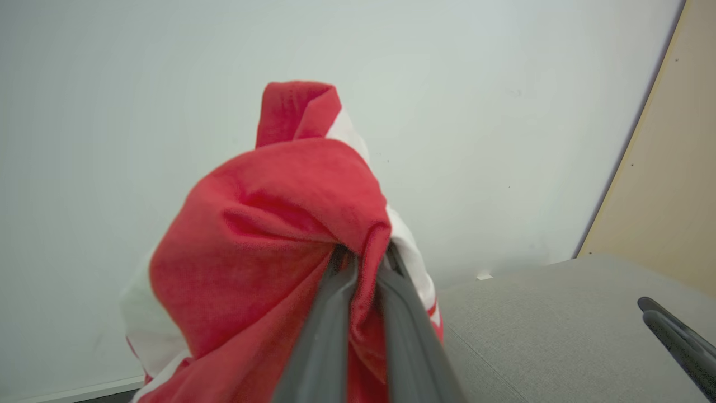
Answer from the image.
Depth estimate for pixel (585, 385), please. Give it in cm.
About 42.6 cm.
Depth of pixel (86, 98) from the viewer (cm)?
About 40.1 cm.
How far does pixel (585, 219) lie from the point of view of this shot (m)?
About 1.413 m.
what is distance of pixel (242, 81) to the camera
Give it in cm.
About 49.4 cm.
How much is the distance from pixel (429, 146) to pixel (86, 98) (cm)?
About 70.8 cm.
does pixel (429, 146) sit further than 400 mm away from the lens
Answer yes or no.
Yes.
